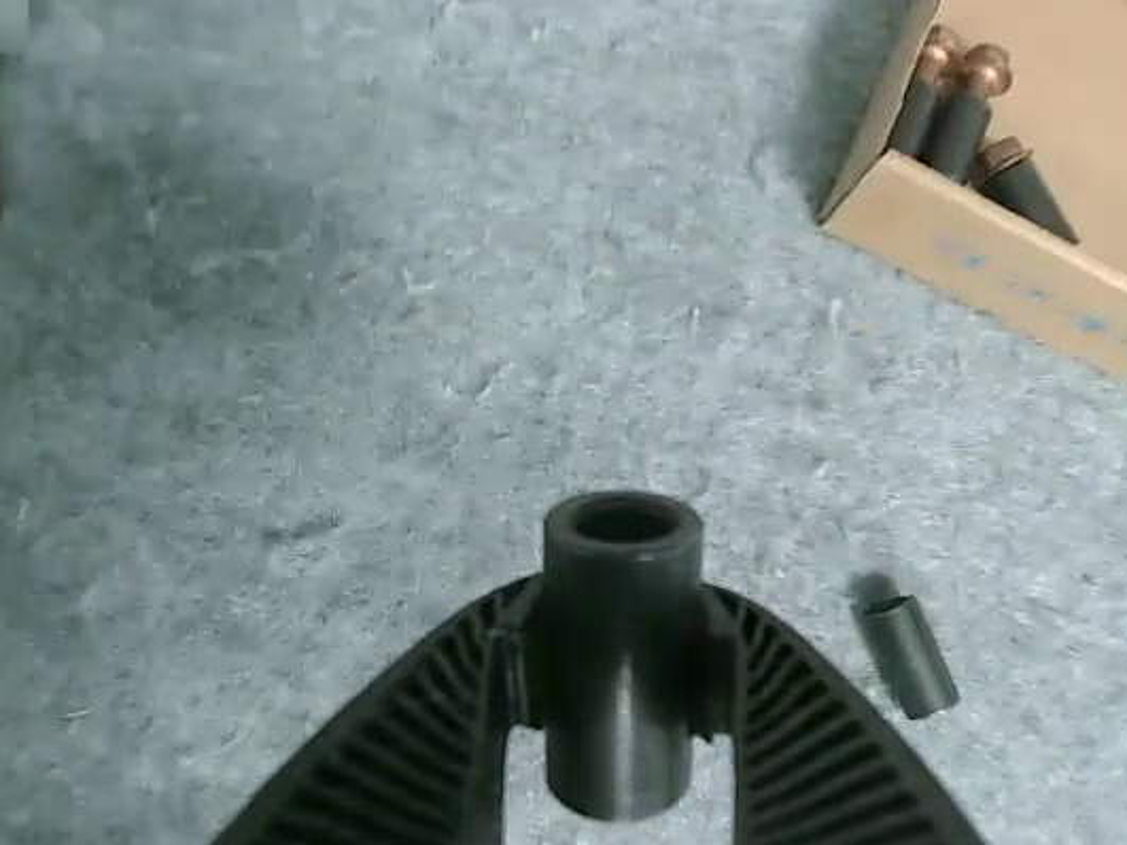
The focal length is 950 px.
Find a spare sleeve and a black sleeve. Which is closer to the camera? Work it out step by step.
Spare sleeve: at (900, 650), depth ≈ 28.8 cm
Black sleeve: at (618, 657), depth ≈ 11.3 cm
Compare the depths: 11.3 < 28.8
Closer: black sleeve
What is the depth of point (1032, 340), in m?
0.339
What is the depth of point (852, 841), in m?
0.084
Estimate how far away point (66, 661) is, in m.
0.254
